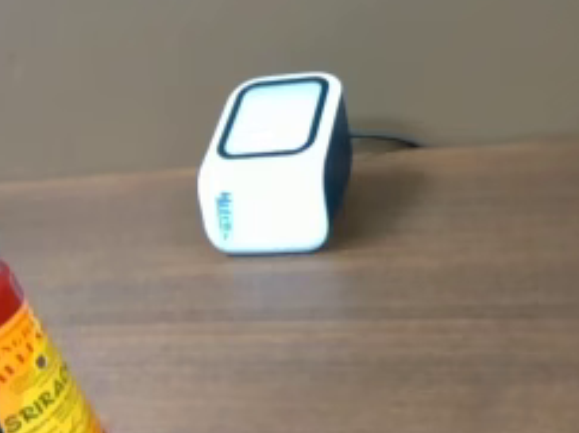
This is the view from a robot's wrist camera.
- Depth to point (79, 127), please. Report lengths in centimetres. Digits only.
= 71.8
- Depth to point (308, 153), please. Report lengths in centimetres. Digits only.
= 51.1
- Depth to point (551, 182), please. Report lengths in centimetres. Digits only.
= 53.5
